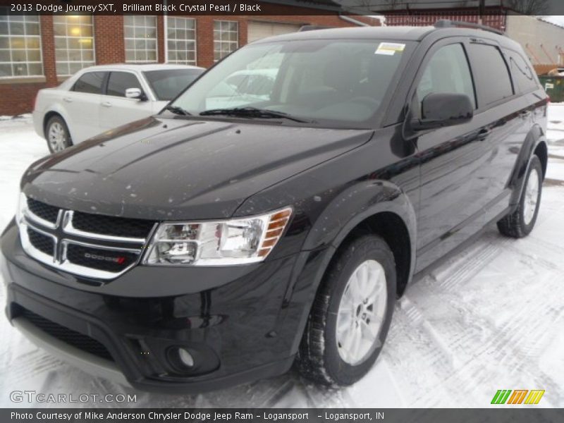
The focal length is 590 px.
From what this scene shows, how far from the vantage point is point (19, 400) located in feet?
9.07

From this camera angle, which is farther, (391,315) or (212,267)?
(391,315)

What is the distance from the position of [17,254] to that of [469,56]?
3.09 metres

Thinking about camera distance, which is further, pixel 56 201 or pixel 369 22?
pixel 369 22

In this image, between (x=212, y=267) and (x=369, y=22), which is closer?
(x=212, y=267)

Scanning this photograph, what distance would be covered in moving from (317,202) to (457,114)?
3.73 ft

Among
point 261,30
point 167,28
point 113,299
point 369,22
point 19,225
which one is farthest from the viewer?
point 369,22

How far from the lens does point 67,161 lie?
114 inches

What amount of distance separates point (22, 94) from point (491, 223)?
14710 millimetres

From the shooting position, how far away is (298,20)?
23781mm

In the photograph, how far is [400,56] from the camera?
342 centimetres

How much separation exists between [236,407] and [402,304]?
1513mm

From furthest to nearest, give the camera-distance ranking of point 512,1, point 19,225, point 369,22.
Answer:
point 512,1
point 369,22
point 19,225

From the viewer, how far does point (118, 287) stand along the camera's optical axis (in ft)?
7.38

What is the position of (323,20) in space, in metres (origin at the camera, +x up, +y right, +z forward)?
(8.23, 1.81, 25.39)

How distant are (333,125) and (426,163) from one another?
578 millimetres

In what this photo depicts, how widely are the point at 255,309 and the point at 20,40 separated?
15746 millimetres

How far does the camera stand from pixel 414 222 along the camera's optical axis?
3.14 metres

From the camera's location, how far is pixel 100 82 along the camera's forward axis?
9.02m

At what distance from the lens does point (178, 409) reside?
2719 mm

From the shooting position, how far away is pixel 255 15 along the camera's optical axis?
72.5ft

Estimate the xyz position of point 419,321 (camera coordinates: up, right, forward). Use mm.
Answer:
(-672, 840, 3605)

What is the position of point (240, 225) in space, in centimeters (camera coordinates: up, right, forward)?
(-6, -16, 232)
